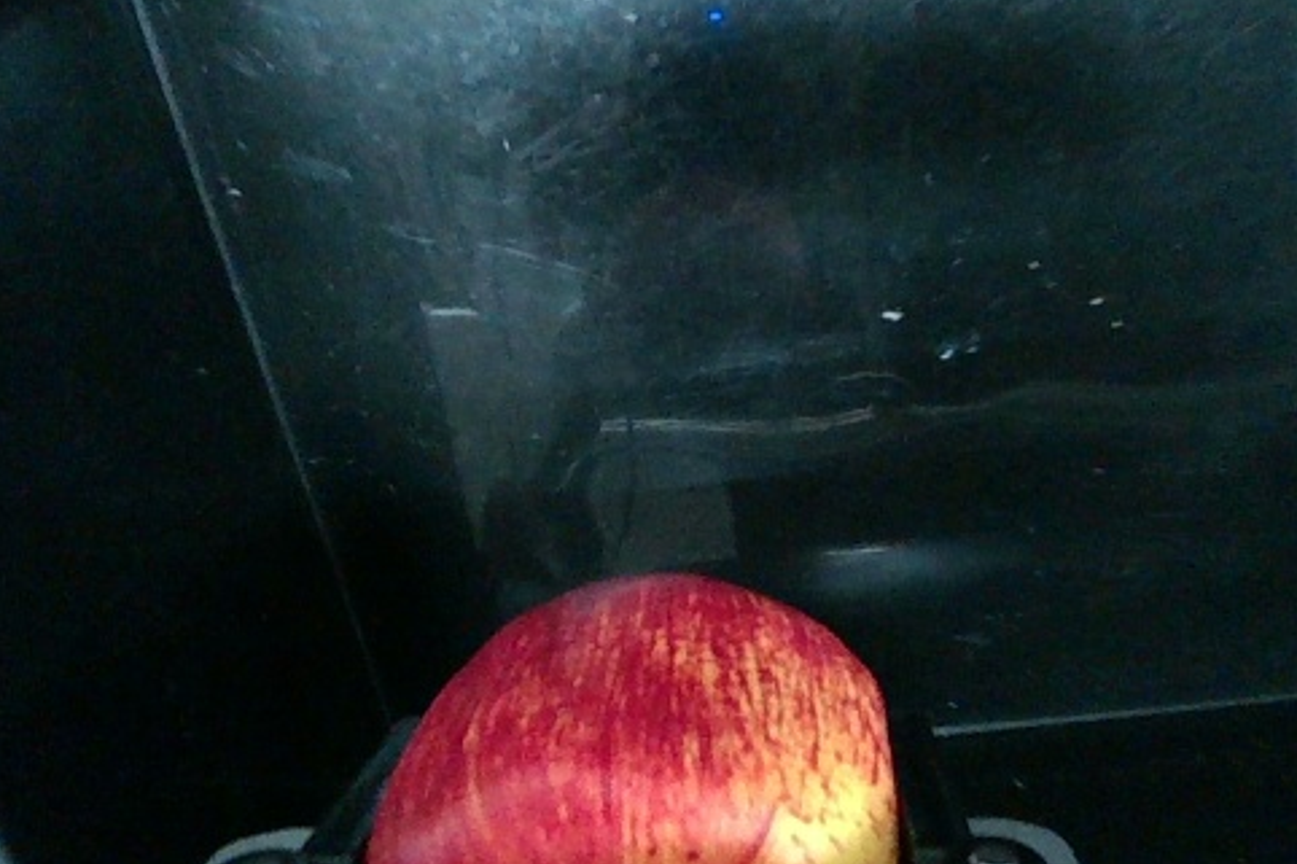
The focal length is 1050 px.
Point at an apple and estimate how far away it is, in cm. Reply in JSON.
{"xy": [633, 784], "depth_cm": 10.8}
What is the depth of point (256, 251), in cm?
21.4
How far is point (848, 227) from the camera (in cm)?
21.1
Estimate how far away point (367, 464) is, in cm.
23.3
